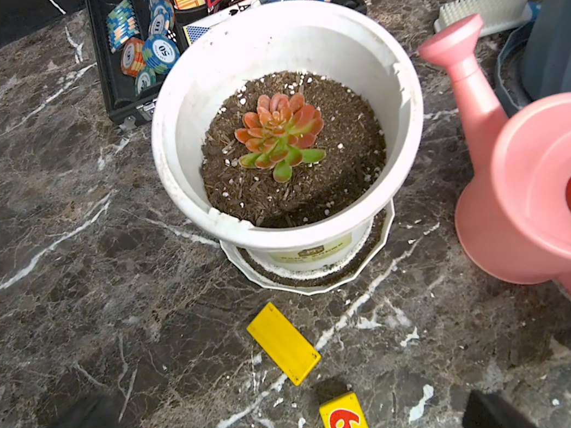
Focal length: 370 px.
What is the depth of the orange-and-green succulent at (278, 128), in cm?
24.0
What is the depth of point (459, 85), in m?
0.246
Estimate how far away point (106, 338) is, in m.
0.329
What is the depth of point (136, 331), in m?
0.328
